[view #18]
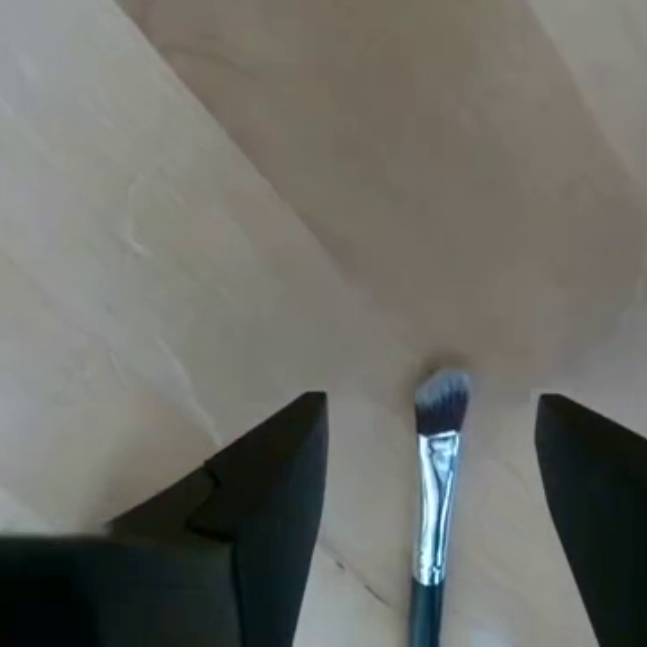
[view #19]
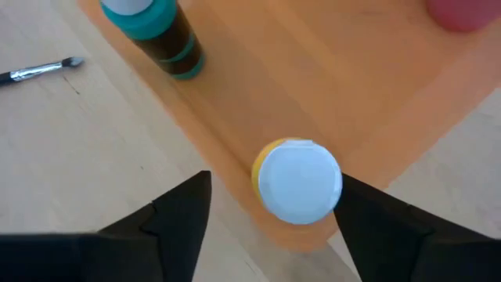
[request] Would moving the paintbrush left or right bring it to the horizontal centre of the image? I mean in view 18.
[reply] Left.
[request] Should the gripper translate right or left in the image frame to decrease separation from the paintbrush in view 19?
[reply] Left.
